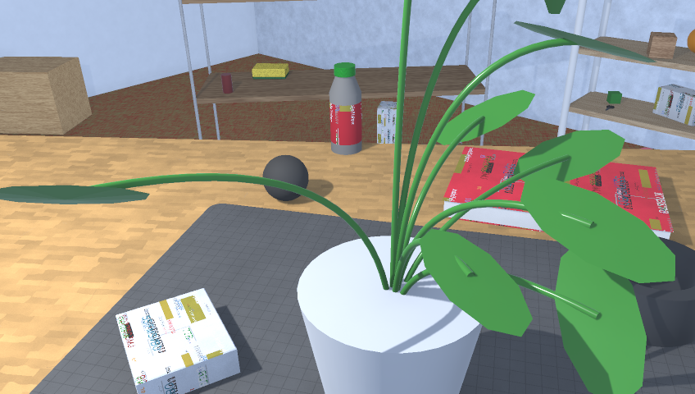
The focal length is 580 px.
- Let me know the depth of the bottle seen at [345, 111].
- 32.2 inches.
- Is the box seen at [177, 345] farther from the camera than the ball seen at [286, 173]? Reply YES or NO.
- NO.
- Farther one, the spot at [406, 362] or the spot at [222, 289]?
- The spot at [222, 289].
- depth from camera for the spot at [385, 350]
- 13.0 inches.
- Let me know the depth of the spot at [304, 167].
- 28.0 inches.
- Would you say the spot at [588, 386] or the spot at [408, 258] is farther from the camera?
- The spot at [408, 258].
